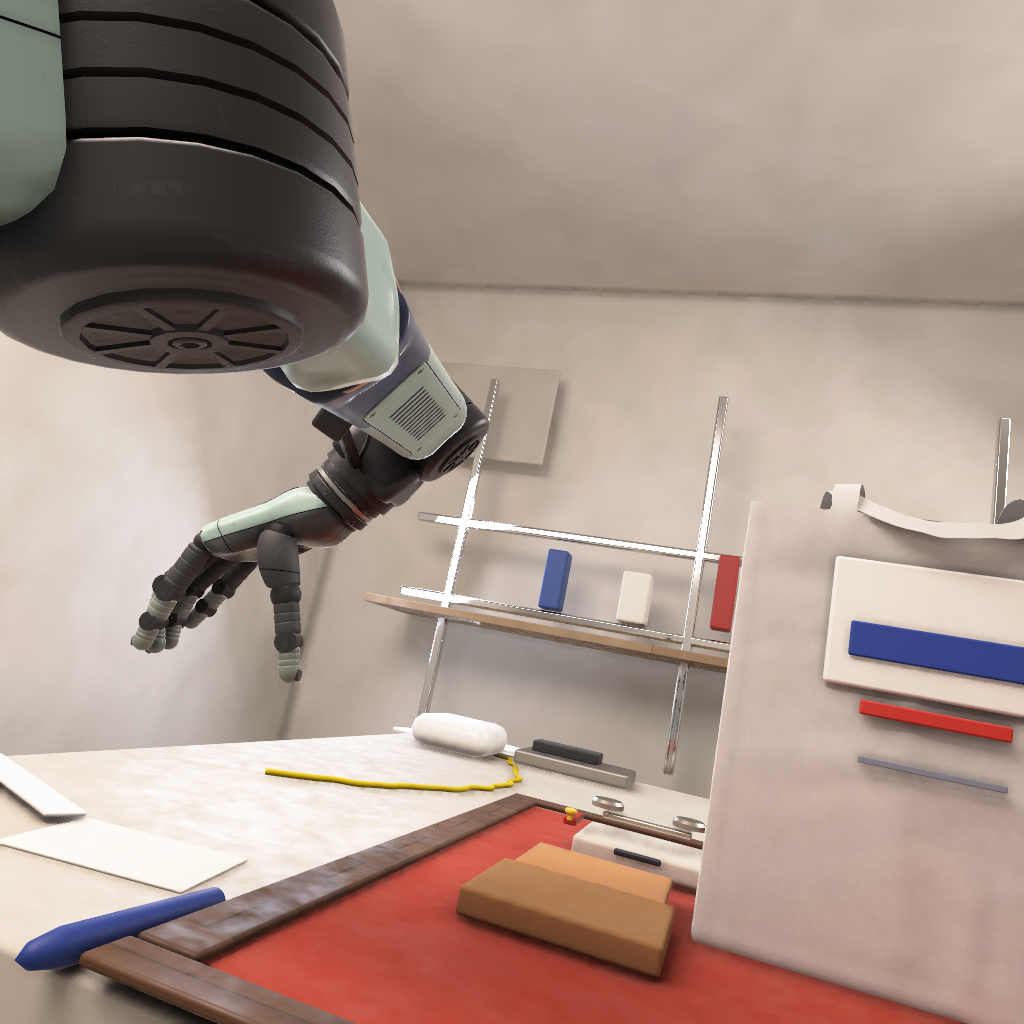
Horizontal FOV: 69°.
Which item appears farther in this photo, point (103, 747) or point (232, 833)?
point (103, 747)

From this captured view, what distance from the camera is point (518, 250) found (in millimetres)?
3058

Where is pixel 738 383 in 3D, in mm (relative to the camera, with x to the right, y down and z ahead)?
(908, -515, 2967)

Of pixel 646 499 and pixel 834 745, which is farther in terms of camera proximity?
pixel 646 499

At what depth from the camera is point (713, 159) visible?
2333mm

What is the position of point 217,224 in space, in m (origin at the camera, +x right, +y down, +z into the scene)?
(-0.066, -0.064, 0.165)

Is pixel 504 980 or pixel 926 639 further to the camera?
pixel 926 639

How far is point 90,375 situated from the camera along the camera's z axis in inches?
79.83

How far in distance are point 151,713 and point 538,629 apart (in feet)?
4.230

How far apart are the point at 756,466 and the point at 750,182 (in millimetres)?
1020

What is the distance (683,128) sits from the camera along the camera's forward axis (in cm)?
223.2

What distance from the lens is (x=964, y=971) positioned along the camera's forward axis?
656 mm

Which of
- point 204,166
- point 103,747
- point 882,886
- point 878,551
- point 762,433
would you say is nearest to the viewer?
point 204,166

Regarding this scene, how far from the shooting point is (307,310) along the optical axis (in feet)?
0.659

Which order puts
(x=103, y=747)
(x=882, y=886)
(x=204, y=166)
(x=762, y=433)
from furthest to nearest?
(x=762, y=433) → (x=103, y=747) → (x=882, y=886) → (x=204, y=166)

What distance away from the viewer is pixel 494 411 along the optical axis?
3112mm

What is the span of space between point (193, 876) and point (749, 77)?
7.296 ft

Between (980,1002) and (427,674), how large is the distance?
7.324 feet

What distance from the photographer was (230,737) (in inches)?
110.20

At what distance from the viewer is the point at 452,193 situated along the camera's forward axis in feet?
9.094

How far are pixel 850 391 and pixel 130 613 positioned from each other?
8.686 feet

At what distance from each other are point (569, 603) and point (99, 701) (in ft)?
5.373

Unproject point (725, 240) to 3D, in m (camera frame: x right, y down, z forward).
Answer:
(0.785, -0.998, 2.719)
